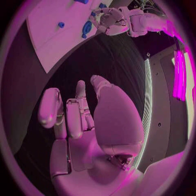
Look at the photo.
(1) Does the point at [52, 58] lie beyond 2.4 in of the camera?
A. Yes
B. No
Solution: A
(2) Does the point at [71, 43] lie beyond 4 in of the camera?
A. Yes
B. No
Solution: A
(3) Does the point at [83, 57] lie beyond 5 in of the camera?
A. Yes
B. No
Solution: A
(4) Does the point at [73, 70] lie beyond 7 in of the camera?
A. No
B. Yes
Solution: B
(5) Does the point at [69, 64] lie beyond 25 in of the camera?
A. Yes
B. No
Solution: B
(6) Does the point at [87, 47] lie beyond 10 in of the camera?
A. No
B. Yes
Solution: B
